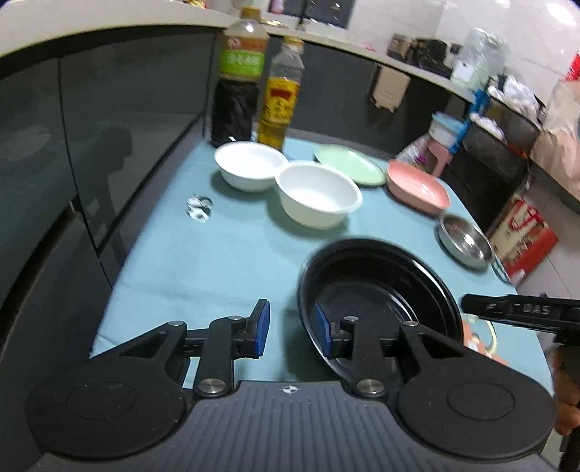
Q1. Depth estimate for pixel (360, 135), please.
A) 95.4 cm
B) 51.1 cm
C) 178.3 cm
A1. C)

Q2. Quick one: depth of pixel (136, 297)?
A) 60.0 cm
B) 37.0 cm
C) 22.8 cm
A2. C)

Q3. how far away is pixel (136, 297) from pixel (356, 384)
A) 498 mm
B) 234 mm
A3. B)

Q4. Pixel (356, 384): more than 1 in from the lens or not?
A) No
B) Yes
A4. B)

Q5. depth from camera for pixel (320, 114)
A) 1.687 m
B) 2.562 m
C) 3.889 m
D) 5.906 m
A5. A)

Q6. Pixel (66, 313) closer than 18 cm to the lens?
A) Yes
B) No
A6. B)

